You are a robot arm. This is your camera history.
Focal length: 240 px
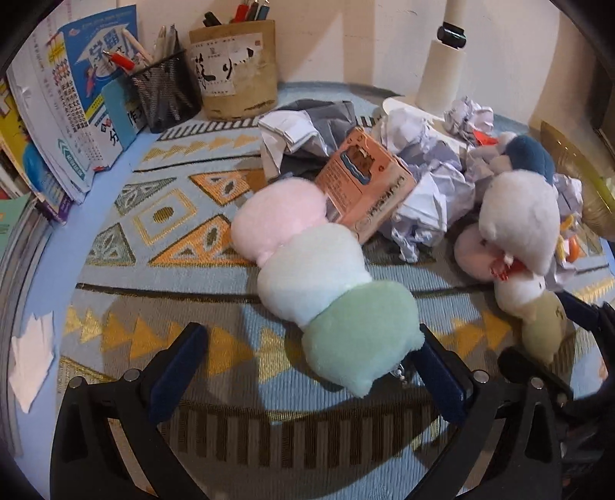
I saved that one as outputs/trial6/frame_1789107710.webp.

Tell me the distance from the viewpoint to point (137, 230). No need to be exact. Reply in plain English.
The distance between the lens and point (137, 230) is 15 cm.
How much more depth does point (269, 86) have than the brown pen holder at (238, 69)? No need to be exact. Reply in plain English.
The depth of point (269, 86) minus the depth of the brown pen holder at (238, 69) comes out to 4 cm.
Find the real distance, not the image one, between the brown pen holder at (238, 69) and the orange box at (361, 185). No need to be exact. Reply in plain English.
As the crow flies, the brown pen holder at (238, 69) to the orange box at (361, 185) is 19 cm.
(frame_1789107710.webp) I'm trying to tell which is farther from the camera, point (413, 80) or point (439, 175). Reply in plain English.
Of point (413, 80) and point (439, 175), the one with the larger depth is point (413, 80).
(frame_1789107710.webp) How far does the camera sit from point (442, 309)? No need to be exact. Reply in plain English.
Judging by eye, point (442, 309) is 11 cm from the camera.
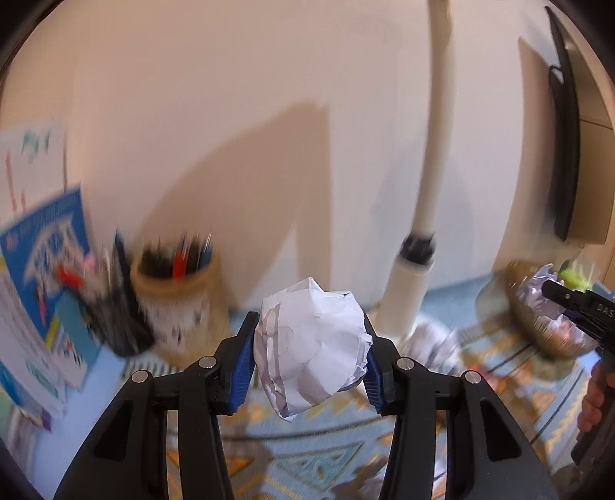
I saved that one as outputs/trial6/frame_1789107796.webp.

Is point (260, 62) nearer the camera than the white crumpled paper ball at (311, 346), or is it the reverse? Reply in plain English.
The nearer to the camera, of point (260, 62) and the white crumpled paper ball at (311, 346), is the white crumpled paper ball at (311, 346).
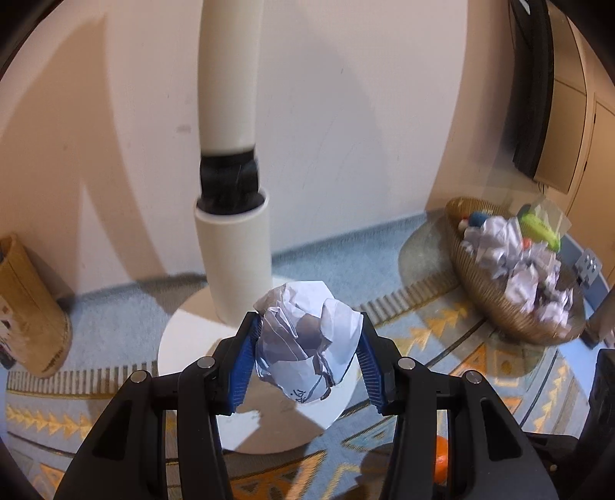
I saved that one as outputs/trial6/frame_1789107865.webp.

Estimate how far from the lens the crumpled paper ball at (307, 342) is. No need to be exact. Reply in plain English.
From the lens, the crumpled paper ball at (307, 342) is about 9 cm away.
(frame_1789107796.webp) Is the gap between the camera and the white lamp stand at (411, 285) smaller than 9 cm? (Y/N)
N
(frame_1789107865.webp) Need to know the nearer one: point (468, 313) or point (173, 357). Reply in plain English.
Out of point (468, 313) and point (173, 357), closest to the camera is point (173, 357).
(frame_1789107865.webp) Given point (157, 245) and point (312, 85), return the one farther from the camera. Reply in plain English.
Of point (157, 245) and point (312, 85), the one with the larger depth is point (157, 245).
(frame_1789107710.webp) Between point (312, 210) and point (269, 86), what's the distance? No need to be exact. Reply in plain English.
The real-world distance between point (312, 210) and point (269, 86) is approximately 21 cm.
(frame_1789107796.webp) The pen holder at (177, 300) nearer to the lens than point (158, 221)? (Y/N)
Y
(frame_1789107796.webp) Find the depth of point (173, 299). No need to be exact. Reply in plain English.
The z-distance from the camera to point (173, 299) is 17 cm.
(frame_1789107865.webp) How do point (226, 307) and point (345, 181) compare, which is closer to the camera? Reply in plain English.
Comparing point (226, 307) and point (345, 181), the smaller distance from the camera belongs to point (226, 307).
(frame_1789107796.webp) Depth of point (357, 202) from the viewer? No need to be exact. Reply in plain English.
The range from the camera to point (357, 202) is 26 cm.
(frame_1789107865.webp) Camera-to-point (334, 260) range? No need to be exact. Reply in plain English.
Point (334, 260) lies at roughly 25 cm from the camera.
